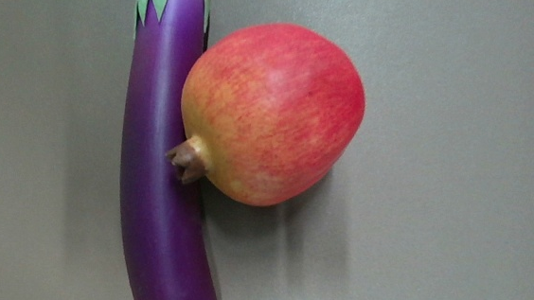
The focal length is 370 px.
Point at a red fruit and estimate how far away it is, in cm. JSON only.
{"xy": [274, 101], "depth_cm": 12.8}
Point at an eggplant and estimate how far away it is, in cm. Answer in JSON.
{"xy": [162, 234], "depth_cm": 16.9}
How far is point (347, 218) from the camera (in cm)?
19.7
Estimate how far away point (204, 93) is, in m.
0.137
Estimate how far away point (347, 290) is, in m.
0.195
